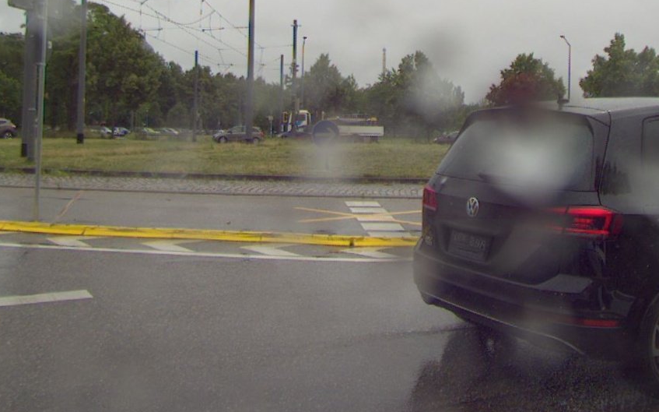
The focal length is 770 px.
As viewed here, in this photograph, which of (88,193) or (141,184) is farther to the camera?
(141,184)

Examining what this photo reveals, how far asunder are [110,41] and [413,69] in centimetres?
2922

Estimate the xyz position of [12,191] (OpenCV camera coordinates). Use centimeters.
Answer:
(-478, -22, 1167)

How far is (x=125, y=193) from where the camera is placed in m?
11.8

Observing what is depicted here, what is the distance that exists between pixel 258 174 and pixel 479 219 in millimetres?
11175

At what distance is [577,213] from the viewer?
12.4 feet

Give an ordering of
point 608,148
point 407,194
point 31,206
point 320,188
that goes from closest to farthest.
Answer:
point 608,148 → point 407,194 → point 31,206 → point 320,188

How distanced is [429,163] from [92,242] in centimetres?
465

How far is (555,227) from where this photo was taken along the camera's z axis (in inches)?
145

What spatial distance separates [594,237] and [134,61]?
71.4 metres

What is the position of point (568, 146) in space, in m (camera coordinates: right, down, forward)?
(1.20, -0.29, 3.84)

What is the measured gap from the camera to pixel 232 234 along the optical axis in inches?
337

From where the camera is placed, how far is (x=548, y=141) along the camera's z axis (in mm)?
3737

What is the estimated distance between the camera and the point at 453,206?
13.2ft

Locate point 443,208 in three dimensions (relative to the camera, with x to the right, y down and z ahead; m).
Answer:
(0.59, 0.01, 3.99)

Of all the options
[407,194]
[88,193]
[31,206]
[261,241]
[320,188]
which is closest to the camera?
[407,194]

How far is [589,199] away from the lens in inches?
145

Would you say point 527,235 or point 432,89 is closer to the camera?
point 527,235

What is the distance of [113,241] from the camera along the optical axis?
8.41 m

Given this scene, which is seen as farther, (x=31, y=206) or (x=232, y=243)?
(x=31, y=206)

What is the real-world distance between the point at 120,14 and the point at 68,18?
571 cm

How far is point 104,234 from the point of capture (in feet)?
27.8

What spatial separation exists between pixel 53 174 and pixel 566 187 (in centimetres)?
1117
